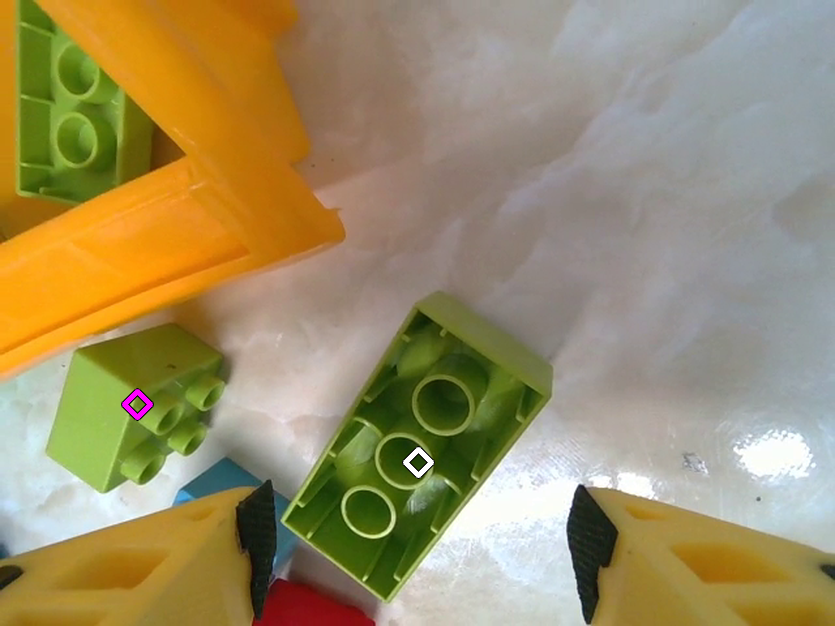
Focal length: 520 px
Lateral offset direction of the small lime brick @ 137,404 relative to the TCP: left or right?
That's left.
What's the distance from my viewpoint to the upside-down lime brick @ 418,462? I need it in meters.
Approximately 0.110 metres.
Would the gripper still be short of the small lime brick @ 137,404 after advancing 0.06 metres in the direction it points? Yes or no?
No.
